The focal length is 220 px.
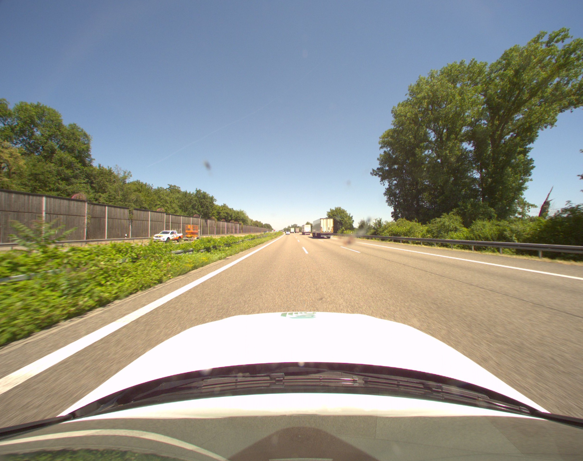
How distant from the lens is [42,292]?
4.01 m

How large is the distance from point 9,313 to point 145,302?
72.4 inches

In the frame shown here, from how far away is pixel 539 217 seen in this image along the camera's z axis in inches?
529

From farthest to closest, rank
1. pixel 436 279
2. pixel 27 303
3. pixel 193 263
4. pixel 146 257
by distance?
pixel 193 263, pixel 146 257, pixel 436 279, pixel 27 303

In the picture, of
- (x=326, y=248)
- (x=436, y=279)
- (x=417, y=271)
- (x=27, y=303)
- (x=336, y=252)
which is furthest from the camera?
(x=326, y=248)

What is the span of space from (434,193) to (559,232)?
4665 cm

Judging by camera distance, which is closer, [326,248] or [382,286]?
[382,286]

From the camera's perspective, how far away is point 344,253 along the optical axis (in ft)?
47.5

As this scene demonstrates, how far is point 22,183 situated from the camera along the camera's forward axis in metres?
31.8

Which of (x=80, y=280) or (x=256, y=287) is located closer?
(x=80, y=280)

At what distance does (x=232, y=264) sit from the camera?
1016cm

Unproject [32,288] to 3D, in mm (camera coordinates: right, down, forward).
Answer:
(-4827, 1065, 3999)

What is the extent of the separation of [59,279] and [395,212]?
66.7 meters

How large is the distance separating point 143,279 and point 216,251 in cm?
797

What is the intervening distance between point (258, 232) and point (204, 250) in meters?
25.2

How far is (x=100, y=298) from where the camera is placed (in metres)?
4.65

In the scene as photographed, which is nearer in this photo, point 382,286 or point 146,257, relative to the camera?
point 382,286

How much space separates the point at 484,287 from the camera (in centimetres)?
560

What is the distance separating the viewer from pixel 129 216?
34.0 m

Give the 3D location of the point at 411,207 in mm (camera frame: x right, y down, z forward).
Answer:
(29226, -5455, 55119)

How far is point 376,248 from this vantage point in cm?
1785

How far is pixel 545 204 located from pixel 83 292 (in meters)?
59.3

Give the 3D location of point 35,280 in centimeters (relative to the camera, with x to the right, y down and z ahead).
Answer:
(-517, 101, 434)
